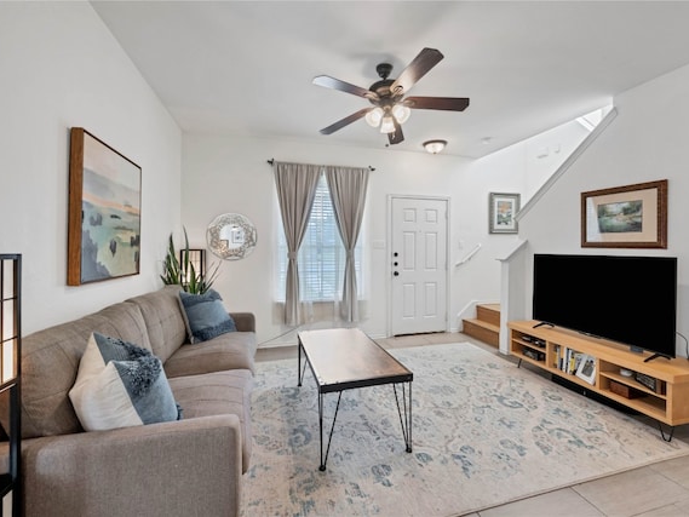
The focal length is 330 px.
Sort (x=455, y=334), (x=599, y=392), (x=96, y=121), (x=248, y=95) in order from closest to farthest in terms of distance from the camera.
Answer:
1. (x=96, y=121)
2. (x=599, y=392)
3. (x=248, y=95)
4. (x=455, y=334)

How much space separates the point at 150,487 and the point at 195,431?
21 centimetres

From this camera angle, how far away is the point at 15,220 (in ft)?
4.48

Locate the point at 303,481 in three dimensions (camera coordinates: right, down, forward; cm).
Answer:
(-22, 119, 176)

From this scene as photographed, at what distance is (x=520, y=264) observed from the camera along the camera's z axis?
12.4ft

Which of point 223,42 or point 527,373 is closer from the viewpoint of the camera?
point 223,42

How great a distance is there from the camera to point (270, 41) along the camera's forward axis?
2.21 meters

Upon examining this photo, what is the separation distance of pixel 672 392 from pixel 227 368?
2.87m

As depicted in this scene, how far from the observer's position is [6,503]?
1063mm

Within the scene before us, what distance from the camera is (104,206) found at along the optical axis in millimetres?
2060

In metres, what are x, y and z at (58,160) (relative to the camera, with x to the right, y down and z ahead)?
(-1.39, -0.48, 1.65)

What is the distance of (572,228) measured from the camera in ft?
10.4

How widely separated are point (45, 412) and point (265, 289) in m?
2.97

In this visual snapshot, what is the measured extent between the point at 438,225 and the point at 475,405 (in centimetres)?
274

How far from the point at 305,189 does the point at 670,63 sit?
3449 millimetres

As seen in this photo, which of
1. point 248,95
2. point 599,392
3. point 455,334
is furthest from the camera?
point 455,334

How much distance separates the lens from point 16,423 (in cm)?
105

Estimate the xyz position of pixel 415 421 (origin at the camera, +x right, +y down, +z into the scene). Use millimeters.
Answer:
(515, 1169, 2334)

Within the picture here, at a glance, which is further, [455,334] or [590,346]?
[455,334]

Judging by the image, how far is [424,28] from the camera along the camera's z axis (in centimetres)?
203

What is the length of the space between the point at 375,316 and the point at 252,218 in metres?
2.08

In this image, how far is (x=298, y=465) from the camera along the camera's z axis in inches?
74.3

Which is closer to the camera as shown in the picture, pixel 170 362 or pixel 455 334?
pixel 170 362
